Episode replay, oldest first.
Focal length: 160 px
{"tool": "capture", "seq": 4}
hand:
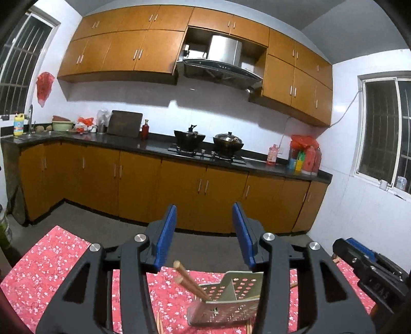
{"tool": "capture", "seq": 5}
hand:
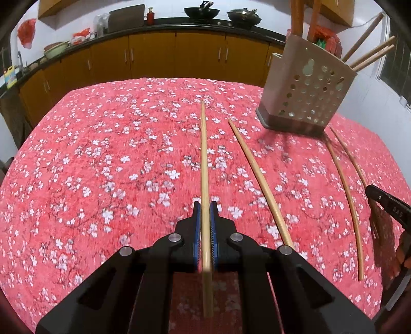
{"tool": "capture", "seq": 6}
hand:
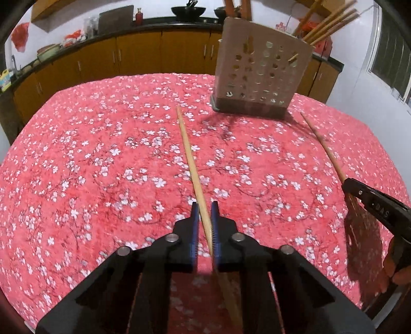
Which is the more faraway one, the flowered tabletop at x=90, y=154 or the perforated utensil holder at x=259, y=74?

perforated utensil holder

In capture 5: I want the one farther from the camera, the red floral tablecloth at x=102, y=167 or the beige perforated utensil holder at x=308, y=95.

beige perforated utensil holder

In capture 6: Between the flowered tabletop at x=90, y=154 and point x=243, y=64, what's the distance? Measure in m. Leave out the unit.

0.22

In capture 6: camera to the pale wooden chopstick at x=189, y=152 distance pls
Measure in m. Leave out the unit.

0.16

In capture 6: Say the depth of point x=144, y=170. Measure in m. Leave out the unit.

0.15

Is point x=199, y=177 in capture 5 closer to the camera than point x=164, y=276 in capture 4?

yep

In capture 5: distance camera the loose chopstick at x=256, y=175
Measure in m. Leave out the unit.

0.15

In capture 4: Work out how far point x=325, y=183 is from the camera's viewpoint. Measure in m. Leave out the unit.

1.50

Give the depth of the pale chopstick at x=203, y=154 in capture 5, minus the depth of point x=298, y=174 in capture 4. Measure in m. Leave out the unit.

-1.36

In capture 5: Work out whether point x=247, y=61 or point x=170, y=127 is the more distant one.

point x=247, y=61

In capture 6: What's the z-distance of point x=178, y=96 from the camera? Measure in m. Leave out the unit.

0.25

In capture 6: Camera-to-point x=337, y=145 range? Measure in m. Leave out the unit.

0.23

